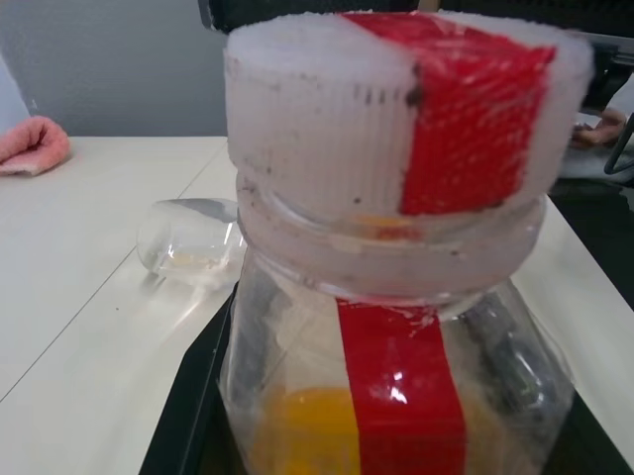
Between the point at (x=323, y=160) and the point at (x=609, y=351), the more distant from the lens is the point at (x=609, y=351).
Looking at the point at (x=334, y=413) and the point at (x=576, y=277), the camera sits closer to the point at (x=334, y=413).
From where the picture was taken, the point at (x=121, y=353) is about 25.7cm away.
